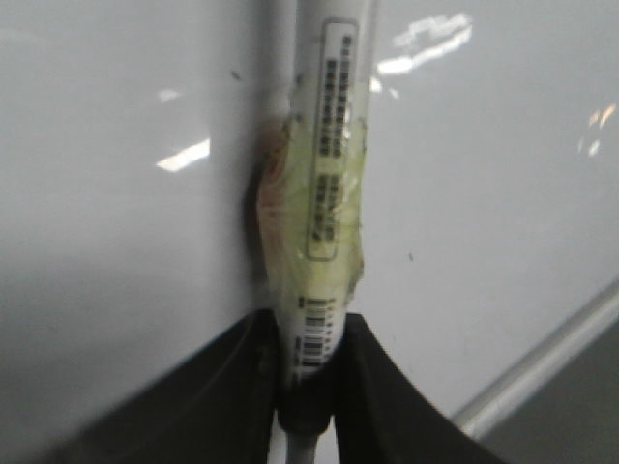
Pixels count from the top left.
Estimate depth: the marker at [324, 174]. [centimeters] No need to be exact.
That's 8 centimeters.

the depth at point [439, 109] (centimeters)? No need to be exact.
I'd estimate 14 centimeters.

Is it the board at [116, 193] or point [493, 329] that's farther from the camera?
Farther: point [493, 329]

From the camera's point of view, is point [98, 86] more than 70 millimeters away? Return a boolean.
true

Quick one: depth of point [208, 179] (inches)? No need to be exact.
Close to 4 inches.

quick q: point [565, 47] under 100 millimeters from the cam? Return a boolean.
false

